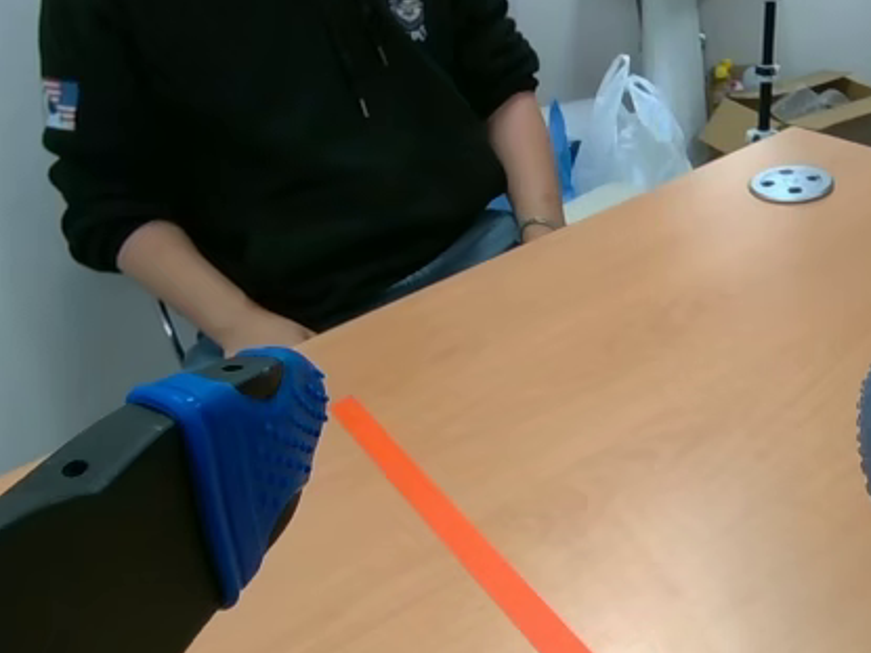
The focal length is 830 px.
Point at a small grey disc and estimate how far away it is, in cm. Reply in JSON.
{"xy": [783, 185], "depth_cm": 78.8}
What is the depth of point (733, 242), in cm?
71.4
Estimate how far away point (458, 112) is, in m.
0.959
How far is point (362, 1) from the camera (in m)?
0.838
